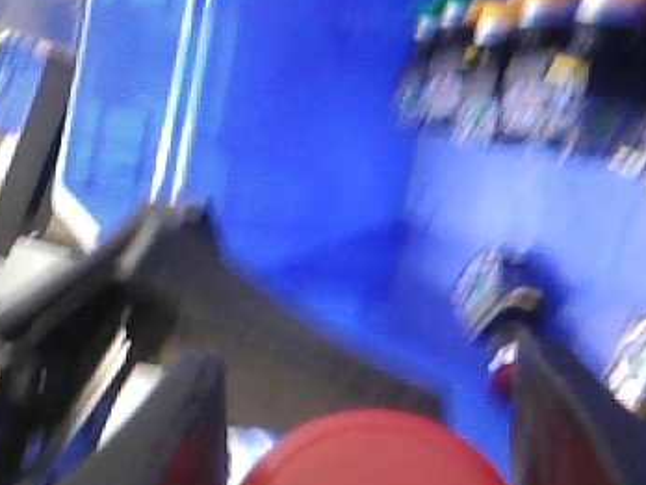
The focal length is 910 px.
So how far away from us is the surface at <182, 134> in this picture? Measure in metres.
0.546 m
So how far away from us is the surface at <114, 424> in this picture? Measure in metres.
0.240 m
So how far away from us is the surface at <548, 229> in this picture? Measure in metres.
0.458 m
So how far away from us is the surface at <331, 439> in this picture? Measure in metres.
0.105 m
So how far away from us is the surface at <310, 112> in this picture? Measure in metres.
0.568 m
So how far away from us is the surface at <470, 480> in this picture? Measure in metres.
0.102 m
Give me the depth of the surface at <568, 309>. Measure in metres.
0.439 m
Please give distance of the surface at <568, 309> from the surface at <182, 134>. Measure in metres.
0.249 m
